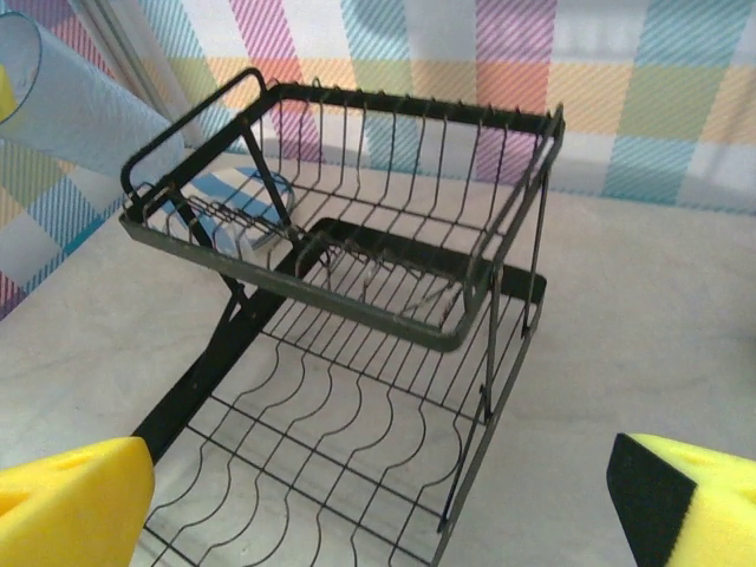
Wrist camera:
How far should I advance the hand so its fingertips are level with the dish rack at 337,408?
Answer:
About 30.6 centimeters.
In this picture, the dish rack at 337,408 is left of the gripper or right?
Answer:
Left.
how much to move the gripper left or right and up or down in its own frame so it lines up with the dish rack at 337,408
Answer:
Left 3.9 centimeters and down 25.3 centimeters.
